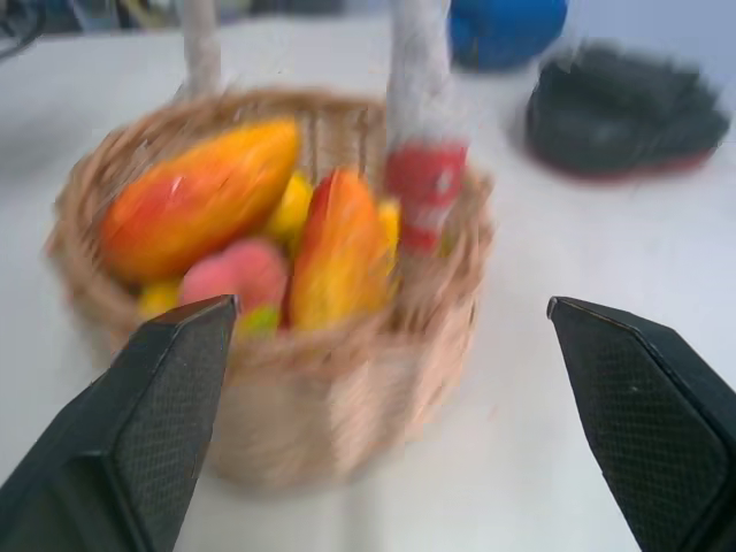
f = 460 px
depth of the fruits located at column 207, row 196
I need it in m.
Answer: I'd estimate 0.203m.
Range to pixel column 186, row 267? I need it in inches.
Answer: Close to 8.1in.
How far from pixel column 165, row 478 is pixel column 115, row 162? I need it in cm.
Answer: About 19.2cm.
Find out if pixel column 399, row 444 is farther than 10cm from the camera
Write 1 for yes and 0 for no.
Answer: 1
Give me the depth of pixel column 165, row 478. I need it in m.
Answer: 0.065m from the camera.
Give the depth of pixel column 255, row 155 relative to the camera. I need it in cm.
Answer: Pixel column 255, row 155 sits about 21.9cm away.
